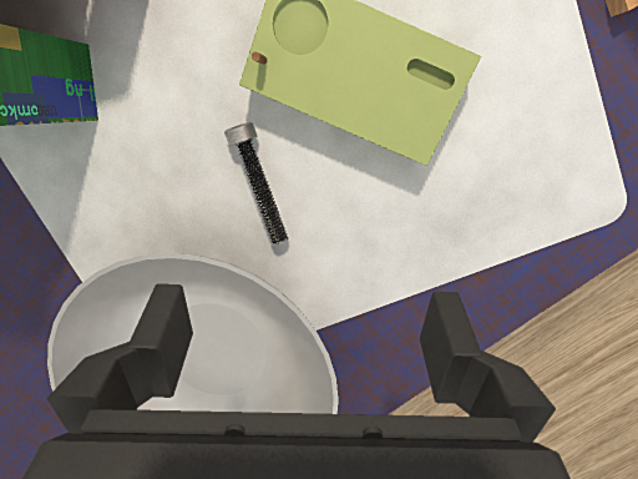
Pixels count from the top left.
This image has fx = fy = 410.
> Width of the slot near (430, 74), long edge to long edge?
0.3 in
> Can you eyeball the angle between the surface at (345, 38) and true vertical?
90 deg
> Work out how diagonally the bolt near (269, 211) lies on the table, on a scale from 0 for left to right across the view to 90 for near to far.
72 deg
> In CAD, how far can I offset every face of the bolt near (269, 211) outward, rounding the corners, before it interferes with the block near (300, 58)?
0.7 in
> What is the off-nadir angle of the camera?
19 deg
